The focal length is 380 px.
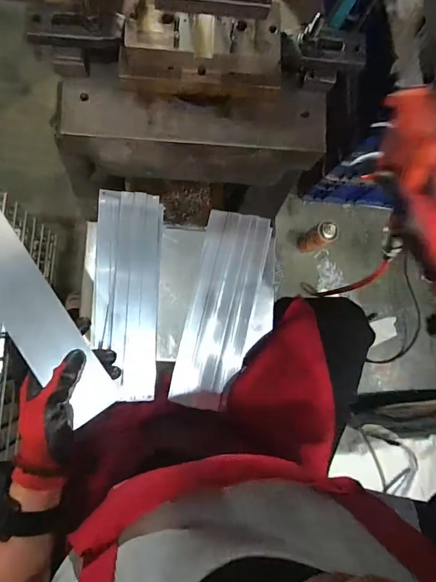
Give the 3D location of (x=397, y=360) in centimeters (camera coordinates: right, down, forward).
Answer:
(61.1, 23.8, 134.1)

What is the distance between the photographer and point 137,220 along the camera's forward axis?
0.615 metres

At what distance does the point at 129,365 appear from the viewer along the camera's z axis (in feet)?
1.925

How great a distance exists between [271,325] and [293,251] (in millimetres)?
662

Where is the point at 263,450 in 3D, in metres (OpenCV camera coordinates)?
(0.059, 0.212, 0.506)

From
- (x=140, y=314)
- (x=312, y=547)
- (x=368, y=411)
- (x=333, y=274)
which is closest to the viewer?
(x=312, y=547)

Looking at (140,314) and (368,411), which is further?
(368,411)

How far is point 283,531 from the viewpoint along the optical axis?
27.1 cm

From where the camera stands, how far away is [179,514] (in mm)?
271

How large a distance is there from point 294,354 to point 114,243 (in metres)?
0.338

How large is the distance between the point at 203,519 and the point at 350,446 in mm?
691

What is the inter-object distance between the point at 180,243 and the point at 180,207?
50.1 centimetres

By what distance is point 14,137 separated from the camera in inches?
45.38

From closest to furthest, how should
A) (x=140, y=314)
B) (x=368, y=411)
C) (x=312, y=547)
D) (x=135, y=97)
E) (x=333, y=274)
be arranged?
(x=312, y=547) < (x=135, y=97) < (x=140, y=314) < (x=368, y=411) < (x=333, y=274)

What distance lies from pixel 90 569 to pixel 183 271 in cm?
45.5

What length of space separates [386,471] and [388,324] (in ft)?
1.848

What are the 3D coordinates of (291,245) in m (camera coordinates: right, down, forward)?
(0.236, -0.146, 1.253)

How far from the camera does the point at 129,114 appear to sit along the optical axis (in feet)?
1.642

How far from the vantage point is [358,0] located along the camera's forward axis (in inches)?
35.93

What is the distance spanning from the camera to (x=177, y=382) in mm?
621

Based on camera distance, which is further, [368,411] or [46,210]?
[46,210]

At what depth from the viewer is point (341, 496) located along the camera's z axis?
0.979 feet

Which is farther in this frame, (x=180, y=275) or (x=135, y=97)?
(x=180, y=275)
